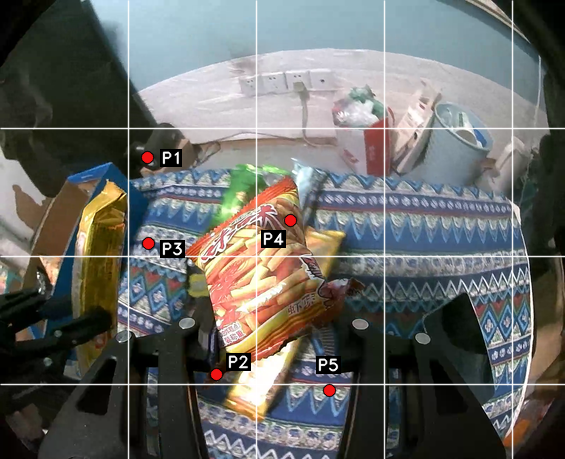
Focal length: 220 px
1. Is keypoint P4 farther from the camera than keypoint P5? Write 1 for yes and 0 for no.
0
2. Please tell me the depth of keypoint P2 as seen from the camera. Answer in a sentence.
Its depth is about 7.6 cm.
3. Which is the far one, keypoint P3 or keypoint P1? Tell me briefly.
Farther: keypoint P1
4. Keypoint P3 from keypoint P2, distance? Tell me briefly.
About 26.9 cm apart.
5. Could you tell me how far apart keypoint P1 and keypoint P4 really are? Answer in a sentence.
I'd say 93.7 cm.
